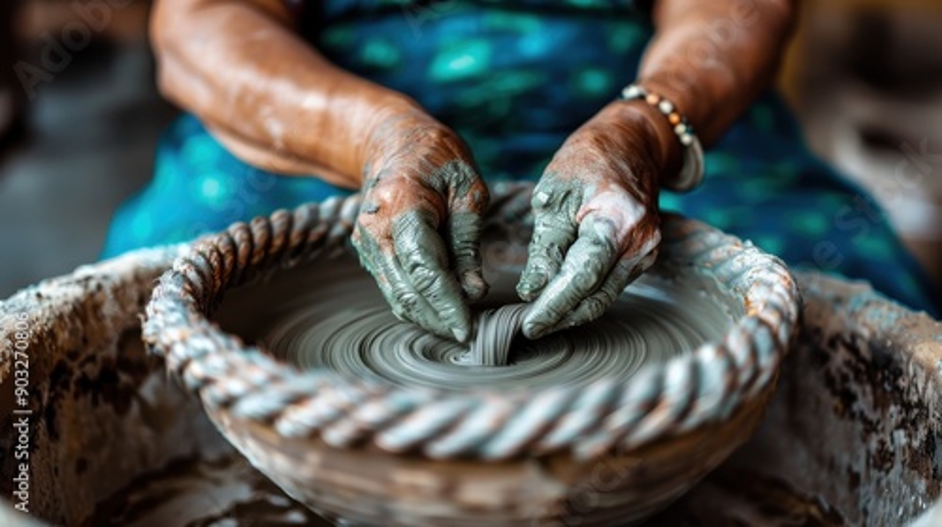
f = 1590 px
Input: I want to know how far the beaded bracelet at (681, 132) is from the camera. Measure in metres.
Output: 0.894 metres.
